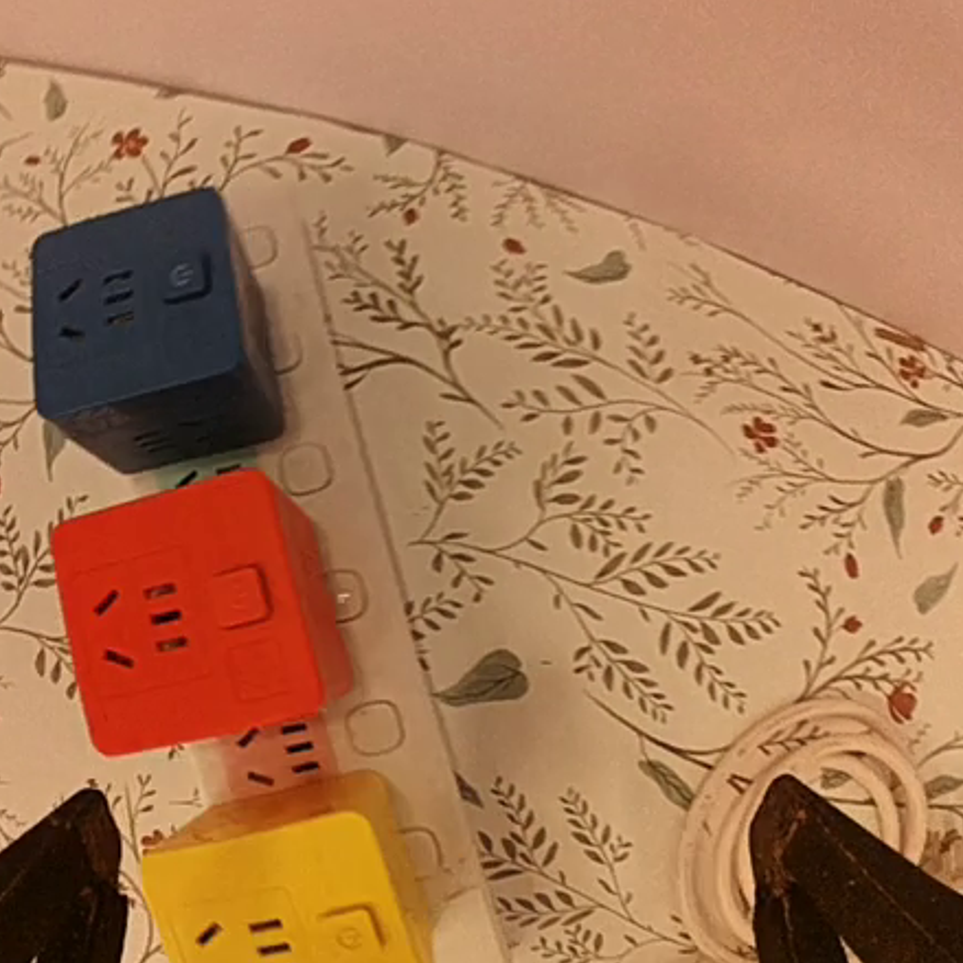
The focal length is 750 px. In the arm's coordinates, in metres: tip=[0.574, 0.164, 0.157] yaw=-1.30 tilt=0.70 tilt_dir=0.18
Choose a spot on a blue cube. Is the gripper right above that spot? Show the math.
Blue cube: pixel (152, 360)
Where the gripper would land: (402, 729)
Error right in the picture ≈ -0.063 m
Error up in the picture ≈ 0.097 m
Picture right, in the arm's axes = (cos(yaw), sin(yaw)) = (cos(-1.30), sin(-1.30)) = (0.267, -0.964)
Picture up, in the arm's axes = (-sin(yaw), cos(yaw)) = (0.964, 0.267)
Move = error right × picture right + error up × picture up = -0.063 × (0.267, -0.964) + 0.097 × (0.964, 0.267) = (0.077, 0.087) m
New position = tip + move = (0.574, 0.164) + (0.077, 0.087) = (0.651, 0.251) m
Distance to move = √(0.077² + 0.087²) = 0.116 m
Lined up (within 0.02 m)? 0.116 ≥ 0.02, so no
